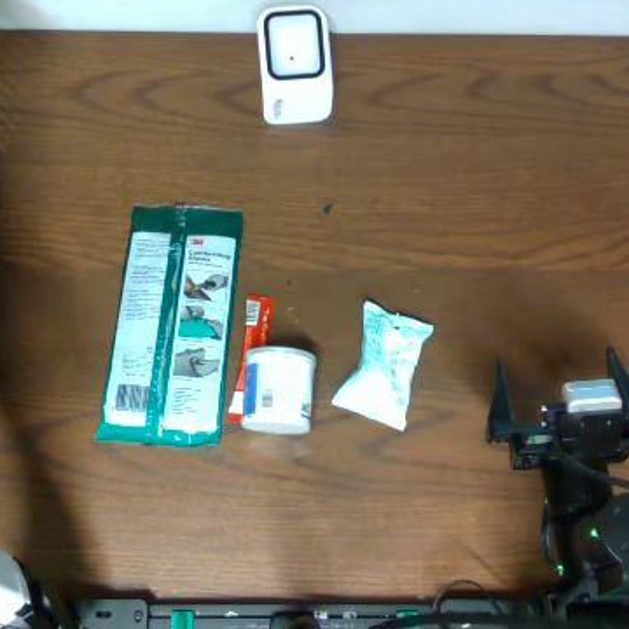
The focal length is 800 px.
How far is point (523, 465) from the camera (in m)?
0.746
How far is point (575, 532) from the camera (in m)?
0.644
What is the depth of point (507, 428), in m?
0.714
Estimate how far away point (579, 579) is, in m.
0.670
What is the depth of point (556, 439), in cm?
69.6
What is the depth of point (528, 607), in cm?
70.7
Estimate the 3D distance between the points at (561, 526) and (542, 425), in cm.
8.7
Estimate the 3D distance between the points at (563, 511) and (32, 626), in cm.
46.2
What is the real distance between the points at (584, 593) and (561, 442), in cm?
12.5
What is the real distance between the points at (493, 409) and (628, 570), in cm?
18.3
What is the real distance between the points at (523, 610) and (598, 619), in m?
0.095
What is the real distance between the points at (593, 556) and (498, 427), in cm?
13.3
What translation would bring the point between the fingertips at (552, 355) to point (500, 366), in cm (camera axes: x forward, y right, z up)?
-0.5, -5.2, -1.0
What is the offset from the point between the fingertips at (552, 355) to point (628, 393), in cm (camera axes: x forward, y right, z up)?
-5.9, 4.5, -3.1
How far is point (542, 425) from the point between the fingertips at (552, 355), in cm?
9.0
